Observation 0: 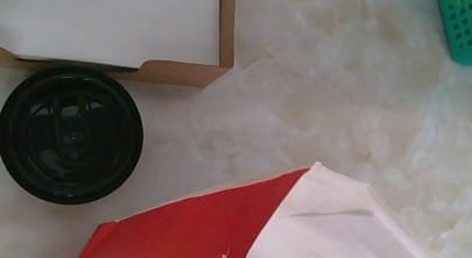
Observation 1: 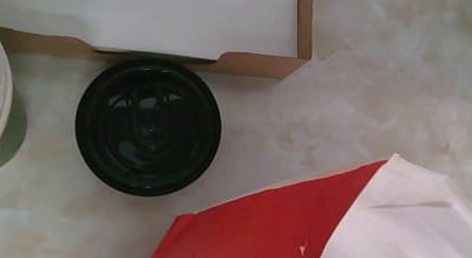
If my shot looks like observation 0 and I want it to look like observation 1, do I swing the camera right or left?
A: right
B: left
B
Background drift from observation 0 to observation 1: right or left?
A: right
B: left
A
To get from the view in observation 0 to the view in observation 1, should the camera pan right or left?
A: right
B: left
B
